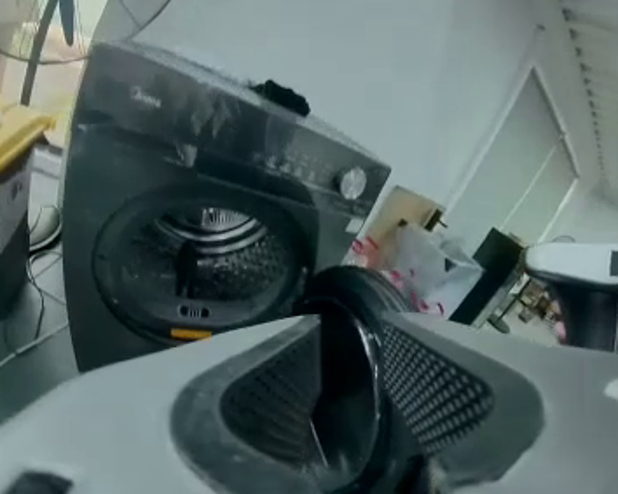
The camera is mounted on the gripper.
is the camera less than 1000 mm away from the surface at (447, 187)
no
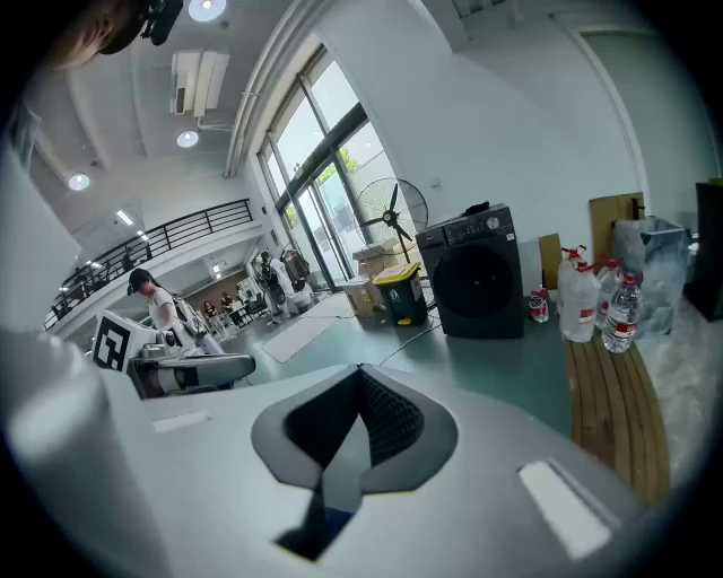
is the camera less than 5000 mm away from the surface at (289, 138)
yes
